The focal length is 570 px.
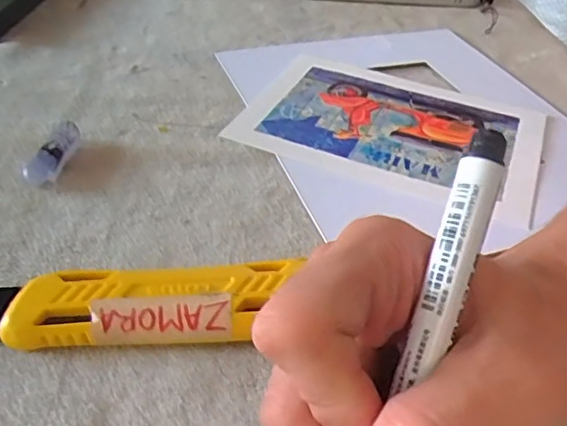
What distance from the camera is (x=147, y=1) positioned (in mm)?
475

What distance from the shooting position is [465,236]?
14.0 centimetres

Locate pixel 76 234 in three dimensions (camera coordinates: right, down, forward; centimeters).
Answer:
(-9.2, 0.9, 25.4)

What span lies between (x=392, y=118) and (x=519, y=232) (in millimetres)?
106

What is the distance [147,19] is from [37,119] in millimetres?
161

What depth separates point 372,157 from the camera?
305mm

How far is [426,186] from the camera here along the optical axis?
0.287 meters

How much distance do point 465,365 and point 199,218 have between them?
16.1cm

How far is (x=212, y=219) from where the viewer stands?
0.873ft

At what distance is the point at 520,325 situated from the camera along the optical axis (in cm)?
14.0

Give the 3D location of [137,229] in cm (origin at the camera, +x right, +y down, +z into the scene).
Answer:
(-6.6, 0.7, 25.9)

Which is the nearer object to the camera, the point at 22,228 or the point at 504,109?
the point at 22,228

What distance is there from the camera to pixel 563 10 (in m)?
1.185

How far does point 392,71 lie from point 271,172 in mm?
146

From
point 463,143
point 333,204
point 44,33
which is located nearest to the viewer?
point 333,204

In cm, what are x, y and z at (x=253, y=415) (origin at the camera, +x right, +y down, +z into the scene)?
(-1.0, 6.9, 19.3)

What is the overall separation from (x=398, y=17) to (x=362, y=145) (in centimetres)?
21.2

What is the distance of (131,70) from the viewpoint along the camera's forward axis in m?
0.370

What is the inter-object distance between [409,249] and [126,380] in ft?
0.372

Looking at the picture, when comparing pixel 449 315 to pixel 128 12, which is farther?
pixel 128 12

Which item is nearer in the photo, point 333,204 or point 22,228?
point 22,228

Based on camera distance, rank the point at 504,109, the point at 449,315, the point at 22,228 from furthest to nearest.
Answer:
the point at 504,109, the point at 22,228, the point at 449,315

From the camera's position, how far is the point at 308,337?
0.123 metres
